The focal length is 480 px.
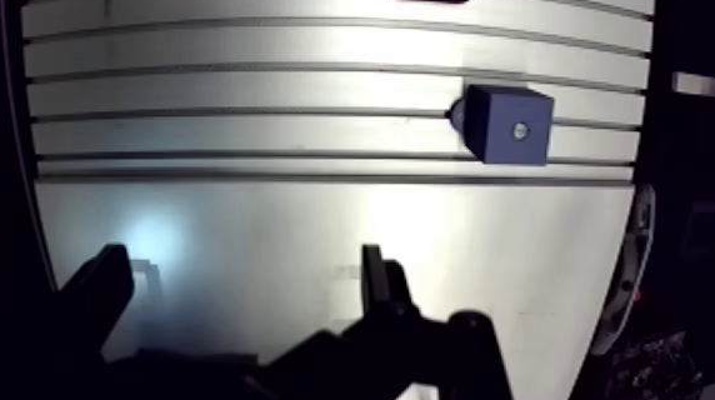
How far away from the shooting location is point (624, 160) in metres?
0.578

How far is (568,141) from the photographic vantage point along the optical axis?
1.838ft

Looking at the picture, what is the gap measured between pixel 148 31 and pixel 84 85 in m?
0.103

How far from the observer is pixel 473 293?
0.616 metres

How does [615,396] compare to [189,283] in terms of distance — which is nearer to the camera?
[189,283]

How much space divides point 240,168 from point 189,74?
12.3 cm

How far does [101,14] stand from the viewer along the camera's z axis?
457mm

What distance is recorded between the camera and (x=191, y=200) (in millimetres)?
536

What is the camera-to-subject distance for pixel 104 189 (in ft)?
1.706

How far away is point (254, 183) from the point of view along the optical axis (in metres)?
0.536

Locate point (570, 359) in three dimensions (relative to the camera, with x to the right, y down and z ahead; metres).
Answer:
(0.343, 0.253, 0.682)

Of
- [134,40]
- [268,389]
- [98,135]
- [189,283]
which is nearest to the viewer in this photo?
[268,389]

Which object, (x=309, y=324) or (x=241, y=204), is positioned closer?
(x=241, y=204)

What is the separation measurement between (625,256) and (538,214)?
17.7 centimetres

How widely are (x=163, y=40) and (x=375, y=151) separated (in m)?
0.273

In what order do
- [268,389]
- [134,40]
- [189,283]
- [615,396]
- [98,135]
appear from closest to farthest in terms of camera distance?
1. [268,389]
2. [134,40]
3. [98,135]
4. [189,283]
5. [615,396]

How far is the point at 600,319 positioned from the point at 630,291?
7.8cm

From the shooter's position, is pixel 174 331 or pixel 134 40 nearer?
pixel 134 40

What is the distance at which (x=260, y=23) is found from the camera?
486mm

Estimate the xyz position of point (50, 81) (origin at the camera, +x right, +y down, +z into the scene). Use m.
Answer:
(-0.368, -0.144, 0.479)

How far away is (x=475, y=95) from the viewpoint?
50.0cm

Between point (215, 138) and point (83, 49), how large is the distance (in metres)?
0.195

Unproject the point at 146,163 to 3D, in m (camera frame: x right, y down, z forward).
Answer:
(-0.248, -0.044, 0.527)
